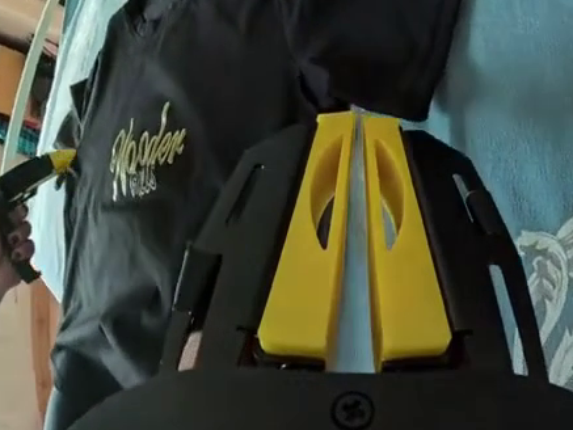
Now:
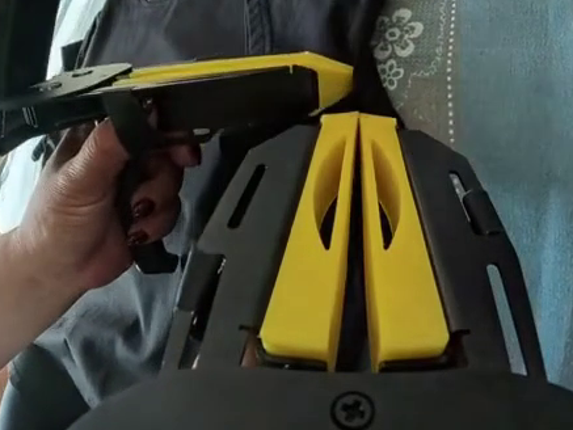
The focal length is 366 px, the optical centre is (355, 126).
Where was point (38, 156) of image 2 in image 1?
[60, 185]
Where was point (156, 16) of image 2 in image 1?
[149, 48]
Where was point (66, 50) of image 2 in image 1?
[73, 89]
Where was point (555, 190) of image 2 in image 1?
[432, 123]
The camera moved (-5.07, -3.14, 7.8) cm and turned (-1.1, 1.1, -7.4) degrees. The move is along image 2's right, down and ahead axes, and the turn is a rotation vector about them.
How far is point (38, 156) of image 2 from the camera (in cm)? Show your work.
In image 1: (60, 185)
Lens distortion: too large to triangulate
Depth ≈ 54.3 cm
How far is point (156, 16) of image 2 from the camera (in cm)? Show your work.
In image 1: (149, 48)
Lens distortion: too large to triangulate
Depth ≈ 42.6 cm
